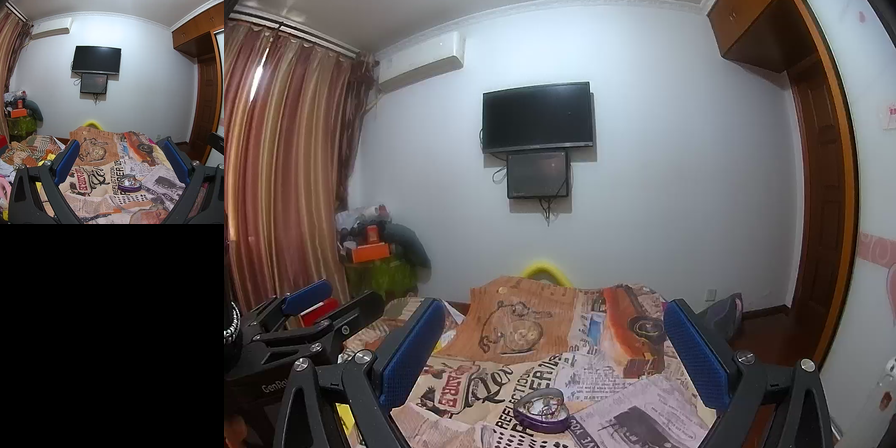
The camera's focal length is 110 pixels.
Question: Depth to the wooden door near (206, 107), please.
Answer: Its depth is about 5 feet.

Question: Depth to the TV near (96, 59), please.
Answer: Its depth is about 5 feet.

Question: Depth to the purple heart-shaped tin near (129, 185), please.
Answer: Its depth is about 1 foot.

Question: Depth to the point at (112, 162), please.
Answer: Its depth is about 2 feet.

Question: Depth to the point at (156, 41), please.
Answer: Its depth is about 5 feet.

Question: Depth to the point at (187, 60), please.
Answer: Its depth is about 5 feet.

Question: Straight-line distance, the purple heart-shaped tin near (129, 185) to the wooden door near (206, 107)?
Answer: It comes to 7 feet.

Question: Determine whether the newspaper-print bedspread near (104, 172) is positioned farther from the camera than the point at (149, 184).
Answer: Yes.

